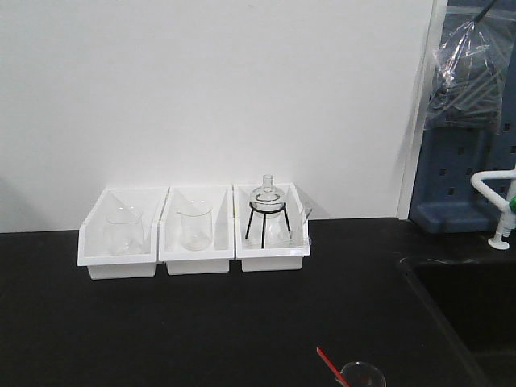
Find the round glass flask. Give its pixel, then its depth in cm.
(268, 202), 87.5 cm
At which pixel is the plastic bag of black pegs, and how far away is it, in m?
(473, 50), 0.867 m
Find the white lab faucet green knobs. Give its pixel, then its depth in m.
(495, 199), 0.771 m
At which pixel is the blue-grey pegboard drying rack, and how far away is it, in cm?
(445, 200), 104.2 cm
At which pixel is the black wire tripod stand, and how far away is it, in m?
(264, 213), 0.871 m
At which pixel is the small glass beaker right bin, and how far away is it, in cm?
(299, 232), 84.0 cm
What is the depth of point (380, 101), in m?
0.953
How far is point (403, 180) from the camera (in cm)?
103.9
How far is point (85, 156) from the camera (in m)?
0.950
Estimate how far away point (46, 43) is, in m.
0.839
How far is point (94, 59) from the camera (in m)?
0.867
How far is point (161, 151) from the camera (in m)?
0.950
